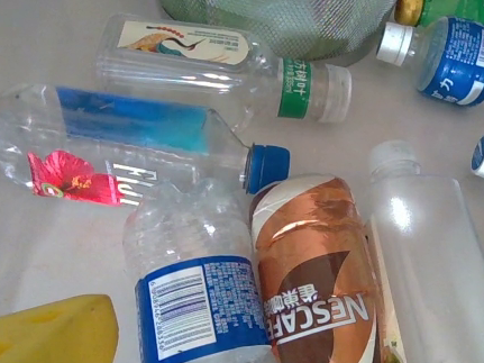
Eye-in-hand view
If an object sitting exactly at the photo's centre swapped places with the brown Nescafe bottle at (320, 288), which way would that object move, right or left?
Right.
If the camera faces along -z, as in OpenGL, which would have the larger z coordinate, the blue-labelled bottle at (462, 61) or the brown Nescafe bottle at (320, 288)?
The brown Nescafe bottle.
If the photo were a map with north at the top, would the brown Nescafe bottle at (320, 288) be south of the blue-labelled bottle at (462, 61)?
Yes.
If objects are stored in an array ordered by image column, with index 0 at the left, which gets index 0: the brown Nescafe bottle at (320, 288) or the blue-labelled bottle at (462, 61)?
The brown Nescafe bottle.
With equal real widths, which would appear wider in the image: the brown Nescafe bottle at (320, 288) or the blue-labelled bottle at (462, 61)?
The brown Nescafe bottle.
If you read the image row by row starting at the bottom edge, which of the blue-labelled bottle at (462, 61) or the brown Nescafe bottle at (320, 288) comes up first?
The brown Nescafe bottle.
